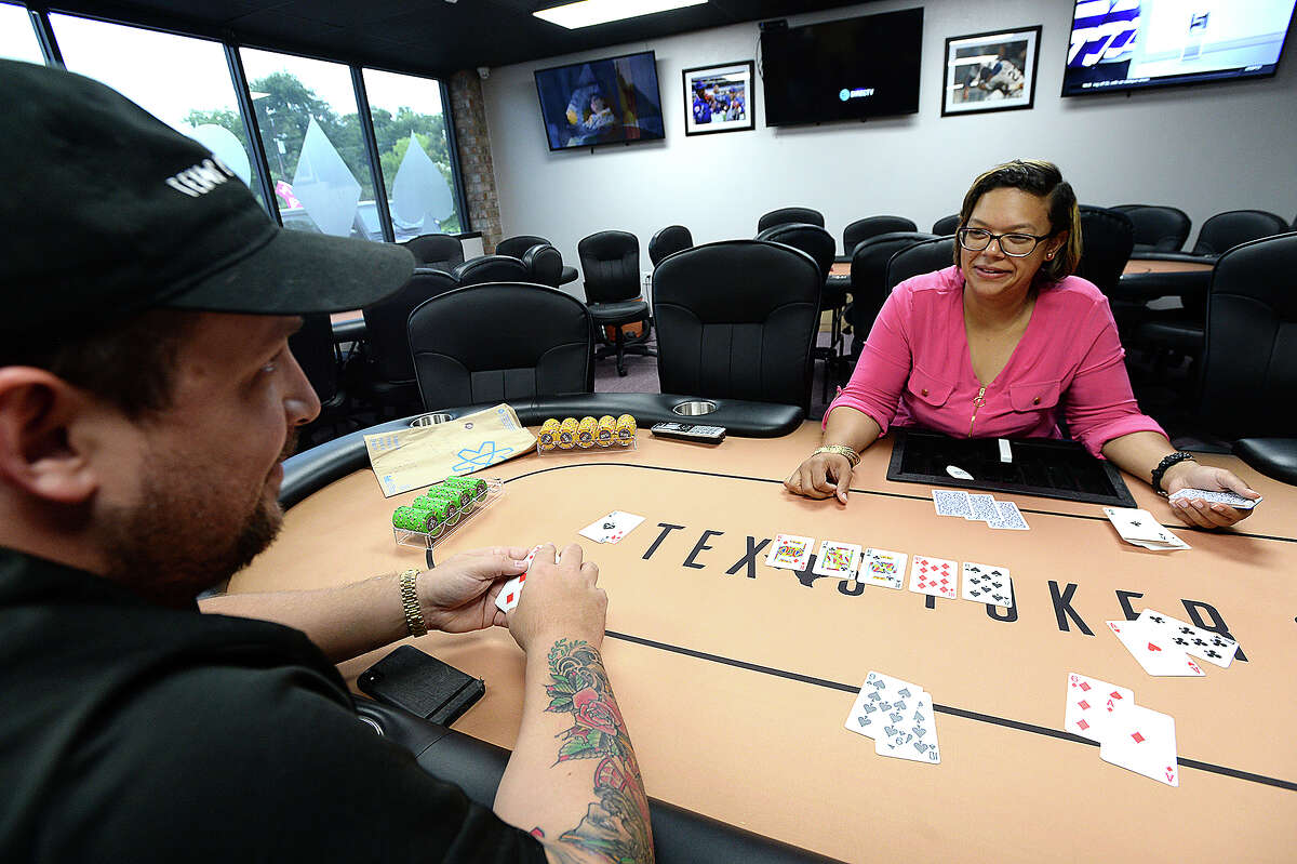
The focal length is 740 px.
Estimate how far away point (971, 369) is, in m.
1.31
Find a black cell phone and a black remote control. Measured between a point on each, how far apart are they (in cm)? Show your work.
Black cell phone: pixel (422, 686), depth: about 78.8 cm
Black remote control: pixel (689, 433), depth: about 131.1 cm
Difference across the image: about 41.1 cm
Depth difference = 131.1 - 78.8 = 52.3 cm
Distance = sqrt(difference across the image^2 + depth difference^2) = sqrt(41.1^2 + 52.3^2) = 66.5 cm
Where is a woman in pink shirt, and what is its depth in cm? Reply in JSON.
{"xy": [1006, 350], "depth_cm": 129.9}
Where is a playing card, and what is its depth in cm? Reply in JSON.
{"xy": [1154, 650], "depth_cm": 77.6}
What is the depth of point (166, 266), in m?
0.50
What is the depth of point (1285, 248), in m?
1.39
